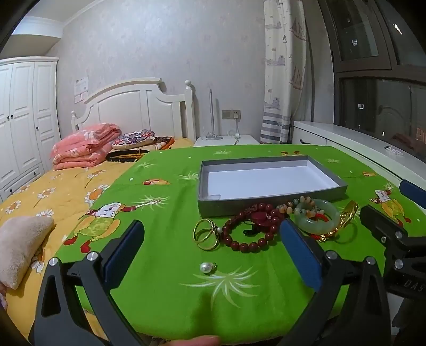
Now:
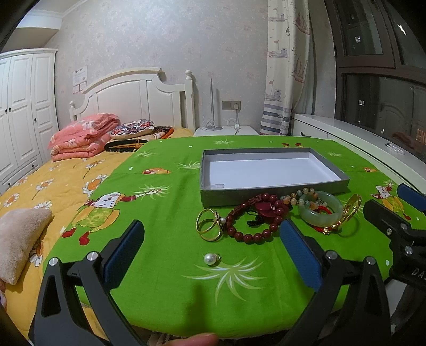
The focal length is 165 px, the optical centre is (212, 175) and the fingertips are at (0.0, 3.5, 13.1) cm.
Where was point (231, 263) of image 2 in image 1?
[227, 271]
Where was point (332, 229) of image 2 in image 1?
[329, 236]
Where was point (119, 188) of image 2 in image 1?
[120, 199]
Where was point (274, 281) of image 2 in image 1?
[268, 289]
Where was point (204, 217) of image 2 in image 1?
[201, 227]
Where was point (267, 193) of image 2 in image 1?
[263, 202]
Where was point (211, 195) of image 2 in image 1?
[208, 205]
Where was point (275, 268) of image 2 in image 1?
[270, 276]
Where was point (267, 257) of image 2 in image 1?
[262, 266]
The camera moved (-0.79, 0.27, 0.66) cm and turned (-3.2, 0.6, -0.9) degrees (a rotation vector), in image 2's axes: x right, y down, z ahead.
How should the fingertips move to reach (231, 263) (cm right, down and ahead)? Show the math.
Match in image 1: (227, 271)
Lens distortion: too large to triangulate
Depth ~ 16.4 cm
Right of the camera ~ 2.2 cm
Down from the camera ~ 9.9 cm
From the fingertips = (right, down, depth) - fingertips = (2.2, 9.9, 16.4) - (0.0, 3.5, 13.1) = (2.2, 6.4, 3.3) cm
If I closed now, would that point be between the fingertips? no
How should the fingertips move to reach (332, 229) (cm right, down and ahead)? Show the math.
Match in image 1: (329, 236)
Lens distortion: too large to triangulate
Depth ~ 17.7 cm
Right of the camera ~ 16.9 cm
Down from the camera ~ 7.6 cm
From the fingertips = (right, down, depth) - fingertips = (16.9, 7.6, 17.7) - (0.0, 3.5, 13.1) = (16.9, 4.1, 4.6) cm
If I closed now, would that point be between the fingertips? no
